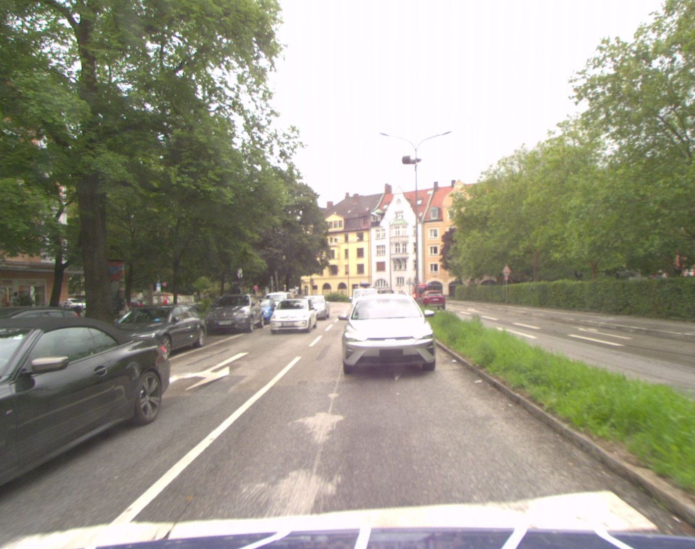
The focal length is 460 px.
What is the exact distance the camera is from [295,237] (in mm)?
56115

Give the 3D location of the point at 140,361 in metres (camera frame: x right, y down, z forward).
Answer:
(-2.59, 1.10, 5.85)

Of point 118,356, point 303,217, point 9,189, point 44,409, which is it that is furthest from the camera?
point 303,217

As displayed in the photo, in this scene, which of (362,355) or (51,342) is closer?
(51,342)

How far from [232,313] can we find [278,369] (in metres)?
9.49

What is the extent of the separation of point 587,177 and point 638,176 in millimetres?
5610

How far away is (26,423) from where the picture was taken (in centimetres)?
379

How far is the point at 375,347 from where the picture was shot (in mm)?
7950

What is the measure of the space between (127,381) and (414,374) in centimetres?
565

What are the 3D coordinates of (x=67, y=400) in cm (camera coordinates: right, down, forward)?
(-256, 117, 427)

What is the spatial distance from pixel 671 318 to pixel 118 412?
22.2m

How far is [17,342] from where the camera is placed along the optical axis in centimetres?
442

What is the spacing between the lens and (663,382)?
806 centimetres

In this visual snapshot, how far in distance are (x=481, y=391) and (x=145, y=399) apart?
499 cm

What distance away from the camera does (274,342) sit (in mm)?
16558

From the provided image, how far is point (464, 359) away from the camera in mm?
9774

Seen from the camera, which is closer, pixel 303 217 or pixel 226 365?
pixel 226 365

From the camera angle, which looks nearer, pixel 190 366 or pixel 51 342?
pixel 51 342

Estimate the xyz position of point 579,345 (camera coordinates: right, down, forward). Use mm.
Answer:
(7191, 2186, 13759)

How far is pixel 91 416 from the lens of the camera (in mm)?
4616

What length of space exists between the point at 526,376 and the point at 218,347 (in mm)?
11286

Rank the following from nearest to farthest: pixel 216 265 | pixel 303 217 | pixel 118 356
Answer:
pixel 118 356
pixel 216 265
pixel 303 217

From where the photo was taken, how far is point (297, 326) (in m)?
18.5
